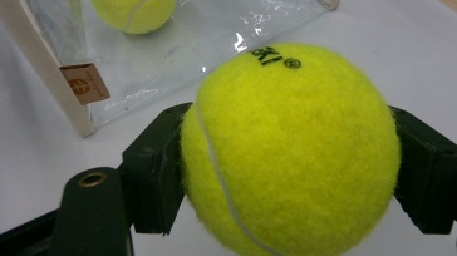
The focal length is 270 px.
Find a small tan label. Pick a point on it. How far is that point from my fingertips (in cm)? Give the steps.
Where the fingertips would meet: pixel (281, 121), depth ≈ 11.2 cm
Small tan label: pixel (84, 84), depth ≈ 16.7 cm
Ahead = object depth - fingertip depth = 16.7 - 11.2 = 5.5 cm
Right of the fingertips ≈ -11.6 cm
Down from the fingertips ≈ -1.9 cm
Straight-line distance = sqrt(ahead^2 + right^2 + down^2) = sqrt(5.5^2 + (-11.6)^2 + (-1.9)^2) = 13.0 cm
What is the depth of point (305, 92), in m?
0.064
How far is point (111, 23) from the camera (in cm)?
21.5
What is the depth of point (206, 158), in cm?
6.7
